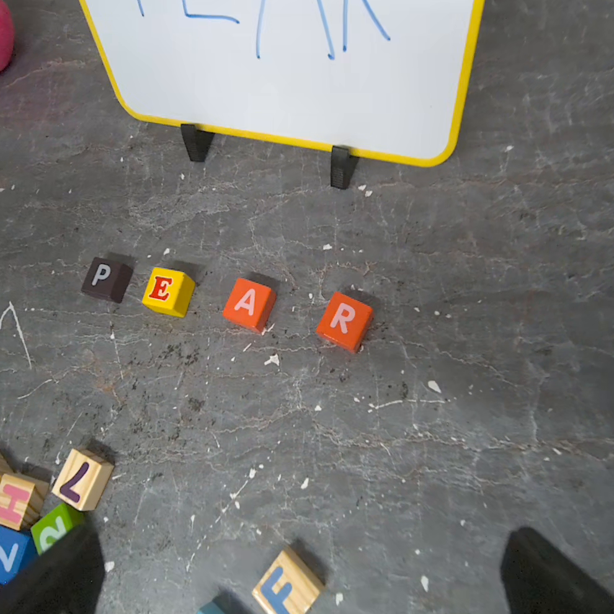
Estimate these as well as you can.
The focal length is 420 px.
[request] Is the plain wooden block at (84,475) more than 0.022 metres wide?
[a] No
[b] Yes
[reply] b
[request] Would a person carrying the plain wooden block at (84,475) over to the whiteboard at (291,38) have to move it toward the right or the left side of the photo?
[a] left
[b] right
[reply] b
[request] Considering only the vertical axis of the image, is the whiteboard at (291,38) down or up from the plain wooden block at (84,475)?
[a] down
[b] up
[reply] b
